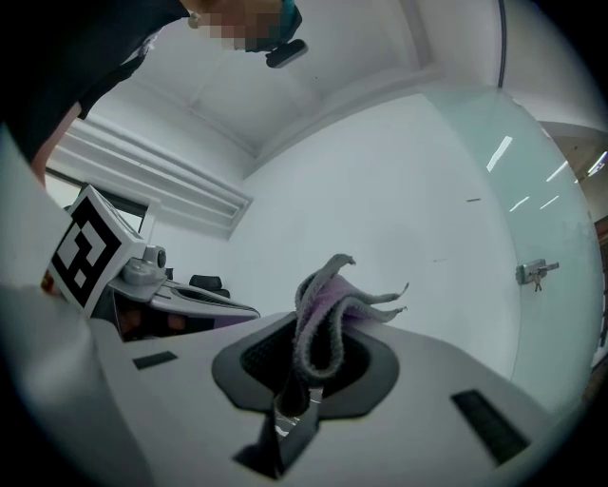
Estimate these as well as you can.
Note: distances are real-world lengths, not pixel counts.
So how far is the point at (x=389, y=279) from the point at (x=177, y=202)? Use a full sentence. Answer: The point at (x=389, y=279) and the point at (x=177, y=202) sit about 209.1 centimeters from each other.
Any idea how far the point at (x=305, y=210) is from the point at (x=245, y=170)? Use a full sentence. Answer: From the point at (x=305, y=210) to the point at (x=245, y=170) it is 146.4 centimeters.
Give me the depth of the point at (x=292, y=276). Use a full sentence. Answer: The distance between the lens and the point at (x=292, y=276) is 99.8 centimeters.
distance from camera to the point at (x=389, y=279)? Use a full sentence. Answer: The distance from the camera to the point at (x=389, y=279) is 66.1 centimeters.
